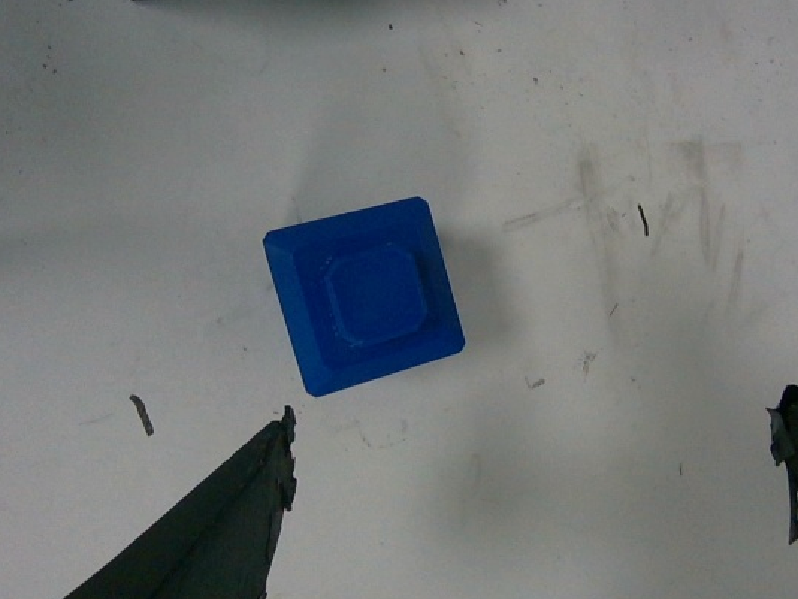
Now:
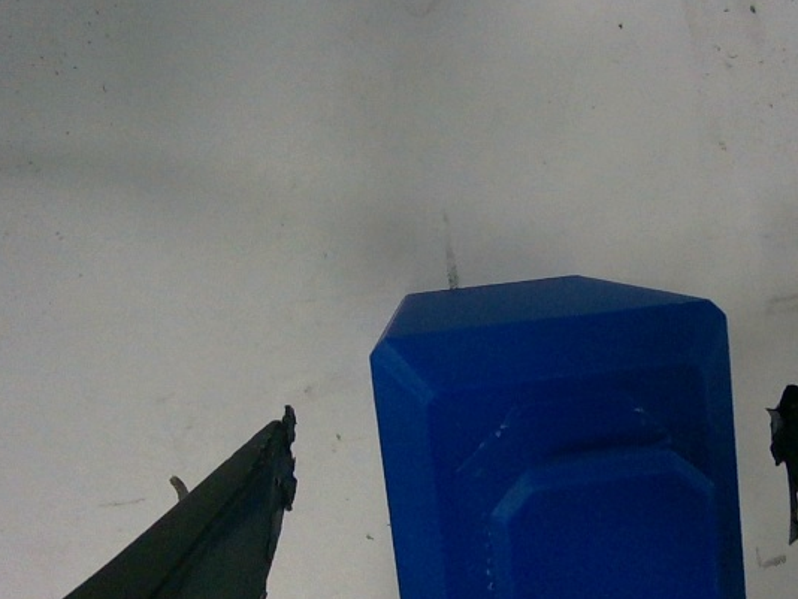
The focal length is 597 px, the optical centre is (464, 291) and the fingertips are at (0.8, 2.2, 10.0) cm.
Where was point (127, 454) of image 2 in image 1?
[95, 385]
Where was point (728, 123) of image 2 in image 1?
[459, 120]
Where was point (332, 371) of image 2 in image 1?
[234, 306]
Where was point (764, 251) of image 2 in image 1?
[494, 194]
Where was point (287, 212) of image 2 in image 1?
[189, 208]
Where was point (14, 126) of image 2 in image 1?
out of view
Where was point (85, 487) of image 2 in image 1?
[65, 413]
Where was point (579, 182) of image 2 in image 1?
[374, 167]
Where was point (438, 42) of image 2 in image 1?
[271, 90]
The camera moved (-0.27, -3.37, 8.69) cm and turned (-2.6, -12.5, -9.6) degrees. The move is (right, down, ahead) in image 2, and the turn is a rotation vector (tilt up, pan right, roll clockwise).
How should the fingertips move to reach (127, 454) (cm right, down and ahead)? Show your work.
Match in image 1: (95, 385)
Lens distortion: small
Corrected for the turn = (95, 385) rotated by (2.6, 12.5, 9.6) degrees = (249, 303)
Parallax in y = 303 − 454 = -151 px
Pixels from centre = 303 − 291 = 12 px
Depth = (focal length × move down − pixels from centre × move ahead) ÷ parallax = (597 × (-3.37) − 12 × 8.69) ÷ (-151) = (-2011.89 − 104.28) ÷ (-151) = -2116.17 ÷ (-151) = 14.0 cm
Right of the camera = (x − centre x) × depth ÷ focal length = (127 − 464) × 14.0 ÷ 597 = -7.9 cm
Down from the camera = (y − centre y) × depth ÷ focal length = (454 − 291) × 14.0 ÷ 597 = 3.8 cm
Offset = (right, down, depth) − fingertips = (-7.9, 3.8, 14.0) − (0.8, 2.2, 10.0) = (-8.7, 1.6, 4.0) cm
Between the fingers? no
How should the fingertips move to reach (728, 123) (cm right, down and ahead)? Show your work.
Match in image 1: (459, 120)
Lens distortion: small
Corrected for the turn = (459, 120) rotated by (2.6, 12.5, 9.6) degrees = (624, 98)
Parallax in x = 624 − 728 = -104 px
Pixels from centre = 624 − 464 = 160 px
Depth = (focal length × move right − pixels from centre × move ahead) ÷ parallax = (597 × (-0.27) − 160 × 8.69) ÷ (-104) = (-161.19 − 1390.4) ÷ (-104) = -1551.59 ÷ (-104) = 14.9 cm
Right of the camera = (x − centre x) × depth ÷ focal length = (728 − 464) × 14.9 ÷ 597 = 6.6 cm
Down from the camera = (y − centre y) × depth ÷ focal length = (123 − 291) × 14.9 ÷ 597 = -4.2 cm
Offset = (right, down, depth) − fingertips = (6.6, -4.2, 14.9) − (0.8, 2.2, 10.0) = (5.8, -6.4, 4.9) cm
Between the fingers? no
